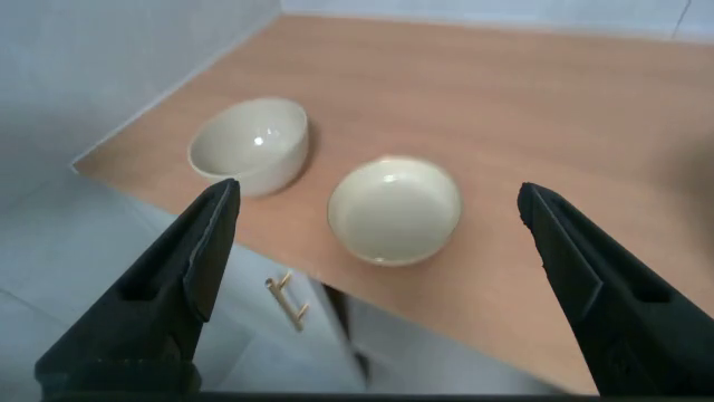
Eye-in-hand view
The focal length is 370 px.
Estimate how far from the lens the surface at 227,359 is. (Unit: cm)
105.0 cm.

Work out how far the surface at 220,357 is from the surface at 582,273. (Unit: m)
1.120 m.

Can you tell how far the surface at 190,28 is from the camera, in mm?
652 mm.

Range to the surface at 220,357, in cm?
102.4 cm.

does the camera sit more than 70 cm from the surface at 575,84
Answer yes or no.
No.

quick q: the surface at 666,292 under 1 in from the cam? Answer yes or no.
No.

